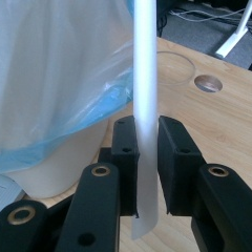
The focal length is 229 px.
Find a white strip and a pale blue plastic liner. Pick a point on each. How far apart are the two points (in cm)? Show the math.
White strip: pixel (145, 95), depth ≈ 9.8 cm
Pale blue plastic liner: pixel (0, 79), depth ≈ 11.4 cm
Offset across the image ≈ 7.2 cm
Depth offset = 11.4 - 9.8 = 1.6 cm
Total distance = √(offset across the image² + depth offset²) = √(7.2² + 1.6²) = 7.4 cm
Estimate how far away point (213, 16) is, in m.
1.878
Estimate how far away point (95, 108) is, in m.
0.188
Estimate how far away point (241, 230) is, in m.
0.049
